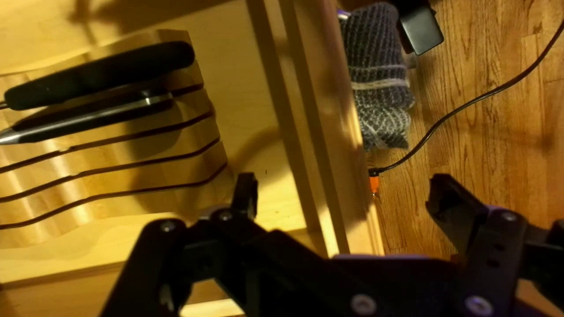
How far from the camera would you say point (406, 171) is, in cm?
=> About 107.3 cm.
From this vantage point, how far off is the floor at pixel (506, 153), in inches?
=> About 40.3 in.
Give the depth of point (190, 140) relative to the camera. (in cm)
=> About 24.0 cm.
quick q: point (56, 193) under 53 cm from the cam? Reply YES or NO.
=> YES.
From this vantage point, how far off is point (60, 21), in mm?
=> About 265 mm.
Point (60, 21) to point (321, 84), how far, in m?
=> About 0.238 m.
